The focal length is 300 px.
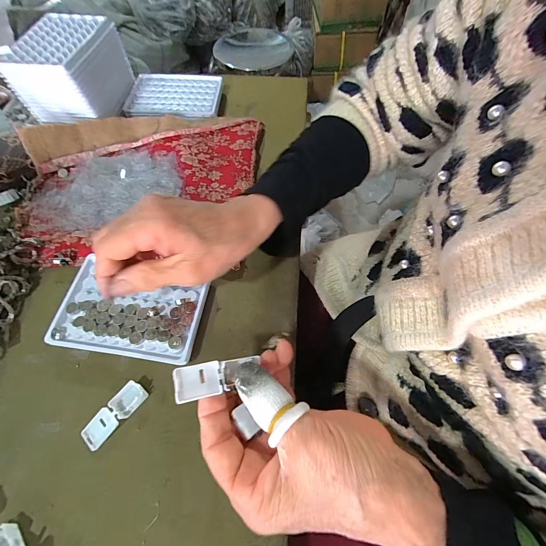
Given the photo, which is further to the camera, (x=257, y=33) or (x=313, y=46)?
(x=313, y=46)

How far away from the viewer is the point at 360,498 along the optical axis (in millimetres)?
144

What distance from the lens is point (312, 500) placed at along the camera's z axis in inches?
5.83

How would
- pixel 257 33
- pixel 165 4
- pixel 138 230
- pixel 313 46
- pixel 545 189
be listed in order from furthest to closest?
pixel 313 46
pixel 165 4
pixel 257 33
pixel 138 230
pixel 545 189

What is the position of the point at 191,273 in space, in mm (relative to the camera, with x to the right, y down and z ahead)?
(-58, 0, 207)

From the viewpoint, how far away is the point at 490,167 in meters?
0.168

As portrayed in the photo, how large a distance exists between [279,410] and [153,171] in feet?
1.054

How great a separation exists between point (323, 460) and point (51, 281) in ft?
1.038

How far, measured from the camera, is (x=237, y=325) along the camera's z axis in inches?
11.24

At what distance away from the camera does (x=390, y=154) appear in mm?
316

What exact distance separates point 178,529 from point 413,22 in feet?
1.432

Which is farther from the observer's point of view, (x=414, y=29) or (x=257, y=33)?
(x=257, y=33)

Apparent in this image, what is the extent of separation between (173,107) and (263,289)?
0.312 meters

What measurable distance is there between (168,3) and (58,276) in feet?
4.580

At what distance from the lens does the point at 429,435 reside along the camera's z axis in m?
0.252

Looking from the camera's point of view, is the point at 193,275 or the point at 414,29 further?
the point at 414,29

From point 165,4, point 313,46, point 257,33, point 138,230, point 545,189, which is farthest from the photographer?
point 313,46

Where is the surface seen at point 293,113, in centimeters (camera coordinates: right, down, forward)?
(3.1, -24.8, 46.2)

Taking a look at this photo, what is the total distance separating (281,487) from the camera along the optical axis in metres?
0.154

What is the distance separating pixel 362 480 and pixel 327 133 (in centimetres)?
27.1

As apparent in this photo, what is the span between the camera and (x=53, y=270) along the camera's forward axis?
31.4cm

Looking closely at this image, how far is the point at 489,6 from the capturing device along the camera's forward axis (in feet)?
0.593

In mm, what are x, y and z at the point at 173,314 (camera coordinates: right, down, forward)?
(-91, 37, 269)
